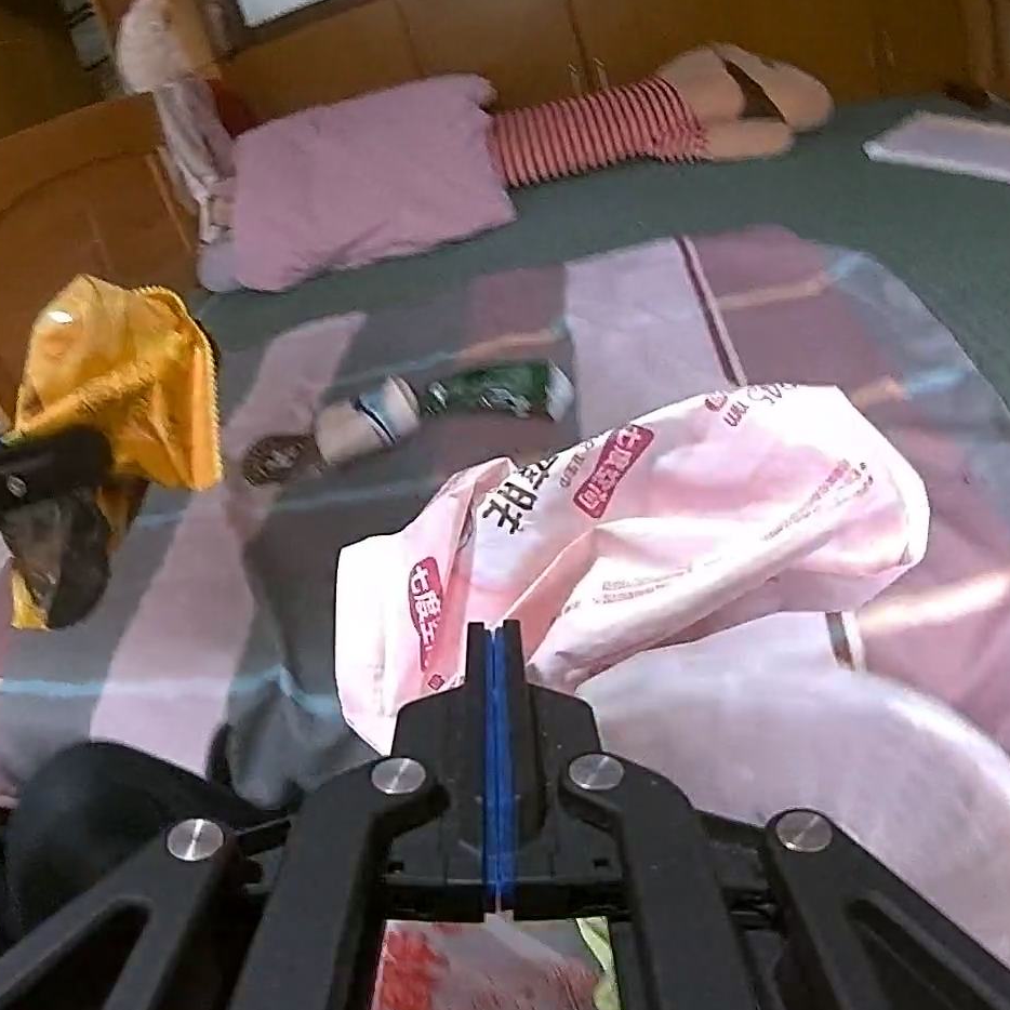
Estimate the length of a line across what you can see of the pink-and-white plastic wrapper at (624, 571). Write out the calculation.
True span ≈ 4.8 cm
Edge pixels: (585, 441), (648, 648)
Span in pixels = √((648 − 585)² + (648 − 441)²) = 216 px
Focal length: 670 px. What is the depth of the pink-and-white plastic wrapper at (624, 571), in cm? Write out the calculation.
Depth = focal length × true span ÷ span in pixels = 670 × 4.8 ÷ 216 = 14.9 cm
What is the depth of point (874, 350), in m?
0.507
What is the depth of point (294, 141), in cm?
111.6
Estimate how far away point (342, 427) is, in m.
0.577
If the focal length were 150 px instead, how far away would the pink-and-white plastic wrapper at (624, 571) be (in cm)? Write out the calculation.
Depth = focal length × true span ÷ span in pixels = 150 × 4.8 ÷ 216 = 3.3 cm
